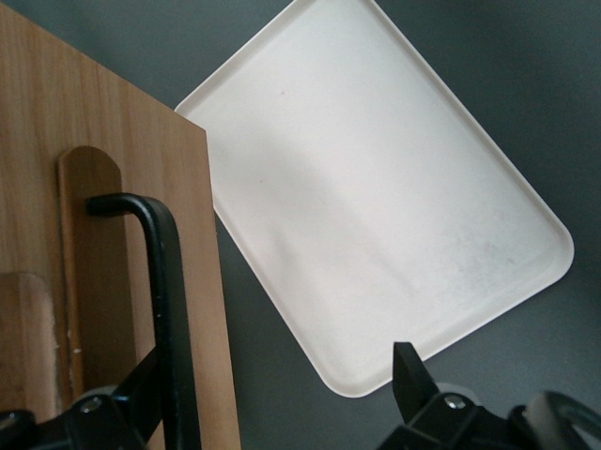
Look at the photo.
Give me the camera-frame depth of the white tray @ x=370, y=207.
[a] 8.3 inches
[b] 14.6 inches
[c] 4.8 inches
b
